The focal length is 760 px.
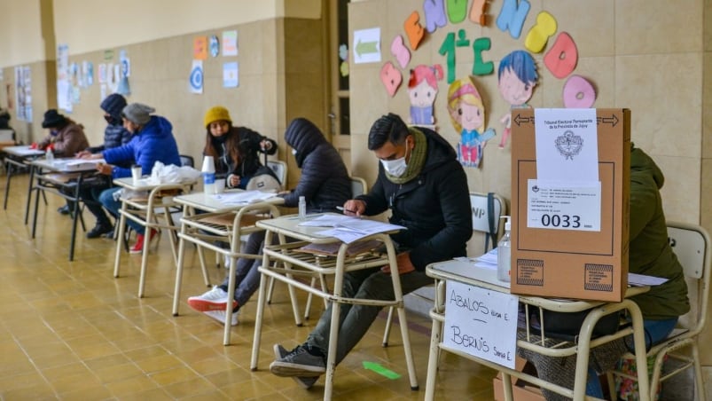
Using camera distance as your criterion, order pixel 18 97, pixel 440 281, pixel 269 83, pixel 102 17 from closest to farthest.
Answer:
1. pixel 440 281
2. pixel 269 83
3. pixel 102 17
4. pixel 18 97

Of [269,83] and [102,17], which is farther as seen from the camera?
[102,17]

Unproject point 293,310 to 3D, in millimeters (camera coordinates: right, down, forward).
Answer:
(-344, 611, 4203)

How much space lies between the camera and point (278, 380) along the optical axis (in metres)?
3.35

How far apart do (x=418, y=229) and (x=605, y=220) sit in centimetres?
148

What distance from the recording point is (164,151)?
576 centimetres

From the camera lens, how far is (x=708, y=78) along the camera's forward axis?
2770mm

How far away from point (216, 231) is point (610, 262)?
250 cm

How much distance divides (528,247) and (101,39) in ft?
26.7

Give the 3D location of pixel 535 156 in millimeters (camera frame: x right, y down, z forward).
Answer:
(474, -116, 2012)

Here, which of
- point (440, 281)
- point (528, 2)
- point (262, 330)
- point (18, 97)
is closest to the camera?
point (440, 281)

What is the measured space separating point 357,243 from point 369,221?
0.17 metres

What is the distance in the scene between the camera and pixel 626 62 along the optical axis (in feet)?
9.84

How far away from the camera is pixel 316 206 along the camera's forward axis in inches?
166

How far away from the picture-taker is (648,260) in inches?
97.0

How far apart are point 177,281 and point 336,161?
3.75 ft

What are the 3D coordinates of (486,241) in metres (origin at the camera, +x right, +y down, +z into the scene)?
(0.64, 0.20, 3.72)

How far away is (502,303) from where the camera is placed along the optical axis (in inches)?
85.0

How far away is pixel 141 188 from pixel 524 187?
3472 millimetres

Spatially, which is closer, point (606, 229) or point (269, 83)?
point (606, 229)

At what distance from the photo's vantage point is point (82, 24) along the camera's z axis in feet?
32.1

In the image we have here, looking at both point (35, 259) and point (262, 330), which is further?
point (35, 259)

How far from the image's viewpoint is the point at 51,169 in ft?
20.1
